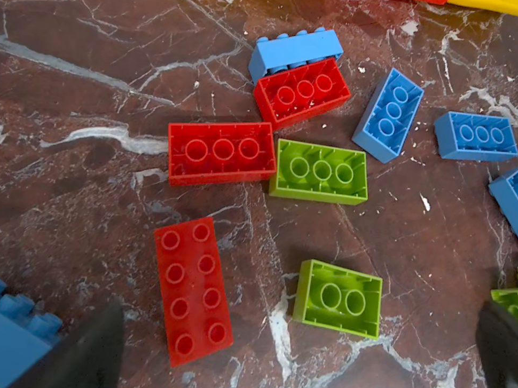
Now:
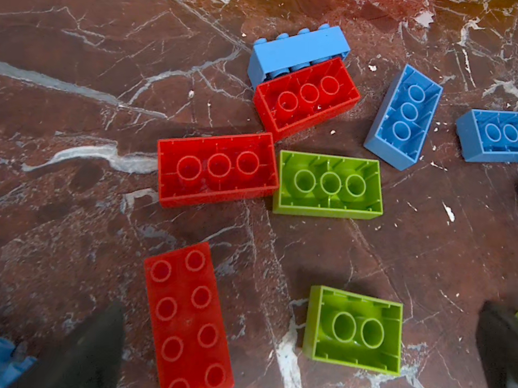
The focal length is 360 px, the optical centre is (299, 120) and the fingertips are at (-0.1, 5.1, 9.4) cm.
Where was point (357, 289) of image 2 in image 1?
[343, 265]
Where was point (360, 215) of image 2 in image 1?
[347, 200]
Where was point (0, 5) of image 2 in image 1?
out of view
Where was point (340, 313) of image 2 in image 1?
[328, 284]
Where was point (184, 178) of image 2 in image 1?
[192, 159]
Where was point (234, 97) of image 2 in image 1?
[236, 89]
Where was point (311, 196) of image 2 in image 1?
[304, 182]
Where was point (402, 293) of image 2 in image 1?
[382, 272]
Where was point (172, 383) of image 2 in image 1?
[179, 338]
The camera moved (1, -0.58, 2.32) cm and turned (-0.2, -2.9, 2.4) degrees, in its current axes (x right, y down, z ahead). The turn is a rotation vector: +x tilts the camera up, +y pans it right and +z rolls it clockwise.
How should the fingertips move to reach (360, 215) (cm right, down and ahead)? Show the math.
Same point in image 1: (347, 200)
Lens distortion: small
With the camera's turn undone = (347, 200) rotated by (0.2, 2.9, -2.4) degrees = (369, 197)
Shift in y = 197 - 215 = -18 px
Pixels from centre = 197 - 120 = 77 px
Depth = (focal length * move down - pixels from centre * move ahead) / shift = (360 * (-0.58) - 77 * 2.32) / (-18) = (-208.8 - 178.64) / (-18) = -387.44 / (-18) = 21.5 cm
Right of the camera: about 3.6 cm
Down from the camera: about 5.3 cm
Offset = (right, down, depth) - fingertips = (3.6, 5.3, 21.5) - (-0.1, 5.1, 9.4) = (3.7, 0.2, 12.1) cm
Between the fingers? no
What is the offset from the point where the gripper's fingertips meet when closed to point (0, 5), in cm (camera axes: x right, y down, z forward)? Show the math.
Same point in image 1: out of view, so can't triangulate
Depth by eye: about 22.3 cm
Right of the camera: about -18.6 cm
Down from the camera: about -6.7 cm
Offset = (right, down, depth) - fingertips = (-18.6, -6.7, 22.3) - (-0.1, 5.1, 9.4) = (-18.5, -11.8, 12.9) cm
Between the fingers? no
